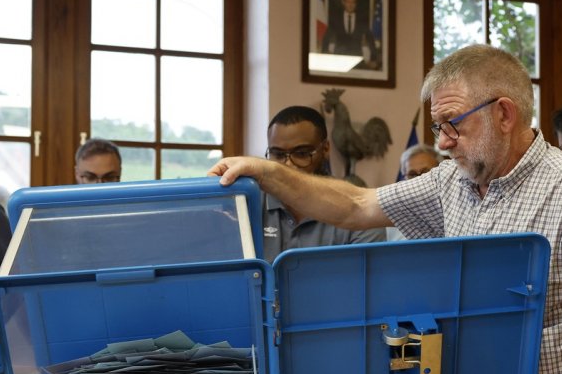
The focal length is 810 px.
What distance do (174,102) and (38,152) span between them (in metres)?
0.69

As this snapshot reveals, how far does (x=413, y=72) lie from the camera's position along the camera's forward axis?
13.4 ft

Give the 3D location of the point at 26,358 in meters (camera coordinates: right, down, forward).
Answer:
(-0.34, 0.23, 1.09)

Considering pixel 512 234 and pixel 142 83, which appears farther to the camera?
pixel 142 83

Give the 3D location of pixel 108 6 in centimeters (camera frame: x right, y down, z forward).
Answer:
(-83, -86, 404)

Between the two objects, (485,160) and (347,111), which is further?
(347,111)

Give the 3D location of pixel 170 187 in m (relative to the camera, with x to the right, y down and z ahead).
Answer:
(-0.16, 0.00, 1.21)

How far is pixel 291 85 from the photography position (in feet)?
12.7

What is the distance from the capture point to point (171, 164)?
13.4ft

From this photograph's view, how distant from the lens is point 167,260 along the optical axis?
1.36 meters

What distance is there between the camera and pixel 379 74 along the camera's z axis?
4012 millimetres

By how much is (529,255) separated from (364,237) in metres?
1.06

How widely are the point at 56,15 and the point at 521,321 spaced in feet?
11.0

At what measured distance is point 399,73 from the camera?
13.3 ft

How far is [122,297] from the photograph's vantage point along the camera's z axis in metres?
1.17

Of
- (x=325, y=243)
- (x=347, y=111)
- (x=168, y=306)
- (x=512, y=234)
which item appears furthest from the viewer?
(x=347, y=111)

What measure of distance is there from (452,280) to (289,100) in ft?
9.45

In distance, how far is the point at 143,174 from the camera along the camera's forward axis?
13.3ft

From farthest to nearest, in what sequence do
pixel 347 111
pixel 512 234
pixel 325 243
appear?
pixel 347 111 > pixel 325 243 > pixel 512 234

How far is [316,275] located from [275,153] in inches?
48.3

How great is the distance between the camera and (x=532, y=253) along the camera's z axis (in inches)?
41.6

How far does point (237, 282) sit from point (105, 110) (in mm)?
2964

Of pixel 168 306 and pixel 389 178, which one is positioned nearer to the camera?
pixel 168 306
